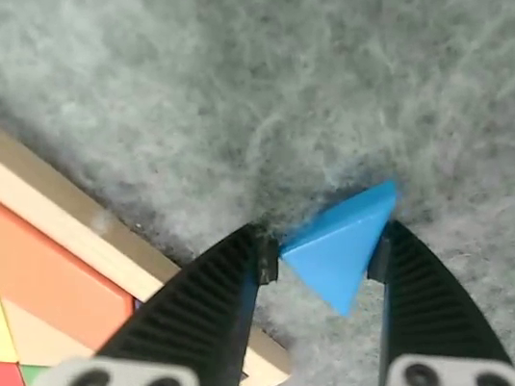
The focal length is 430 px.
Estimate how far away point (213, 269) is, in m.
0.10
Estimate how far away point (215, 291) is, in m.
0.09
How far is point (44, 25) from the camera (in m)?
0.09
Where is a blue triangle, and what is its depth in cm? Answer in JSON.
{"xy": [337, 243], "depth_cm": 11.0}
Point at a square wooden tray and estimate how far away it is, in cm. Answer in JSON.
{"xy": [97, 239], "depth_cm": 10.9}
